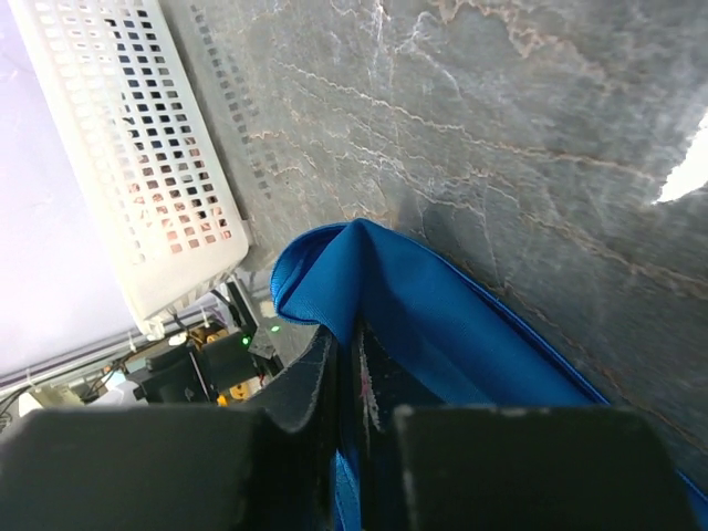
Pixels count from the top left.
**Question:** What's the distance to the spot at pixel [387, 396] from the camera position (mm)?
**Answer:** Approximately 83 millimetres

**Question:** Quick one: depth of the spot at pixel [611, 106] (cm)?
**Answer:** Approximately 7.3 centimetres

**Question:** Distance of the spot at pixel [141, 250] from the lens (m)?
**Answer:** Approximately 0.317 metres

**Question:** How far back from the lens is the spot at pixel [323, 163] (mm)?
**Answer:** Approximately 189 millimetres

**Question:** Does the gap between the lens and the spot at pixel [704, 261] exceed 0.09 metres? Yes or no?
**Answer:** No

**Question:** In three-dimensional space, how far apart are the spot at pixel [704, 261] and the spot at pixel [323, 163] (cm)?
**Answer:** Approximately 14.5 centimetres

